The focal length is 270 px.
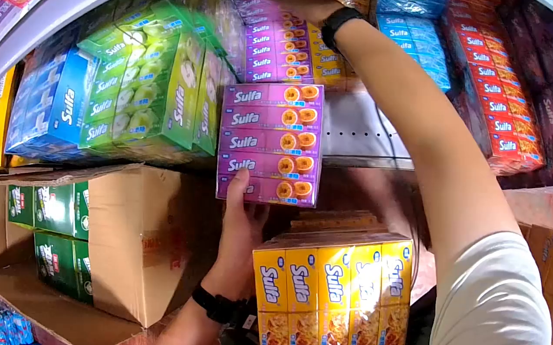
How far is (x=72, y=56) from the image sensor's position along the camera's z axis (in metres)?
0.229

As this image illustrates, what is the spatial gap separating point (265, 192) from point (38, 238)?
0.493 metres

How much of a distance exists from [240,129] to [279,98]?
6.3cm

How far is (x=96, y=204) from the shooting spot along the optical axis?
338mm

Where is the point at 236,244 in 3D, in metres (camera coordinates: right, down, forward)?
(-0.051, 0.091, 0.326)

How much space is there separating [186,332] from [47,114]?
1.059ft

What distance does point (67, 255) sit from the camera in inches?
14.32

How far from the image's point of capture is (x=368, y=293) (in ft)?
0.710

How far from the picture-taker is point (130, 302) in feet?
1.011

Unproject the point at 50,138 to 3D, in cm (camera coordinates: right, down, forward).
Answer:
(-24.3, -4.9, 21.2)

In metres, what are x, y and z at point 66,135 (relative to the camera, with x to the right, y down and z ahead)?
(-0.232, -0.052, 0.229)

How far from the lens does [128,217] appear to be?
1.050 feet

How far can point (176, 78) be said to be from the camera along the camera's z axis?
0.822 ft

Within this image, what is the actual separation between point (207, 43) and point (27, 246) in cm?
56.3

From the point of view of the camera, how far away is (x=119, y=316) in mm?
309

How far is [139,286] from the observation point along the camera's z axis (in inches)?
11.94
